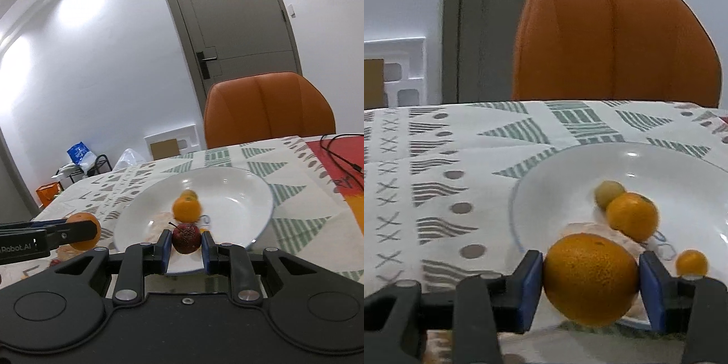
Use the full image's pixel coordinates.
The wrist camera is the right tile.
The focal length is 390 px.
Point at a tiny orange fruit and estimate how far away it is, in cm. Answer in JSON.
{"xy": [692, 263], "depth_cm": 25.4}
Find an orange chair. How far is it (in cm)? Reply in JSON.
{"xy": [616, 44], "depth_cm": 78.6}
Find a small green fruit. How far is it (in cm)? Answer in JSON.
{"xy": [609, 191], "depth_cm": 31.0}
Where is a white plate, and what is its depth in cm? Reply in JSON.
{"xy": [723, 179], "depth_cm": 33.6}
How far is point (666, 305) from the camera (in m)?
0.098
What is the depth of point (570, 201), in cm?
31.1
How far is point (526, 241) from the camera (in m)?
0.237
